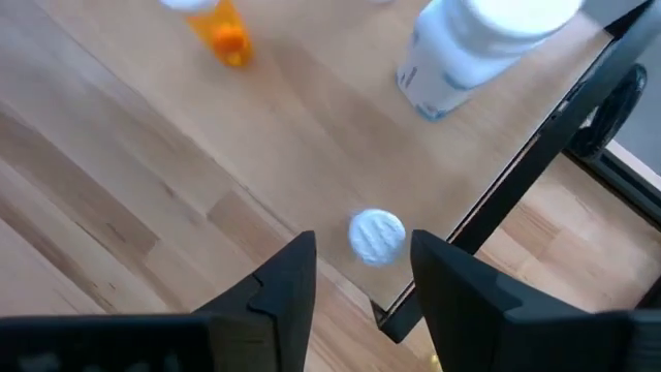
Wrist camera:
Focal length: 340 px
Question: Which half of the frame is the worse place to drop a tool that must not touch the white lid at 520,19, right or left?
Answer: right

Question: If the camera were rotated 180 degrees about its viewing axis, would the white lid at 520,19 appear to the right of the gripper?
Answer: no

Question: If the slim translucent white bottle at 473,36 were knocked straight sideways toward the farther of the photo's left and right edges, which edge would it head for, left or right?
Answer: left

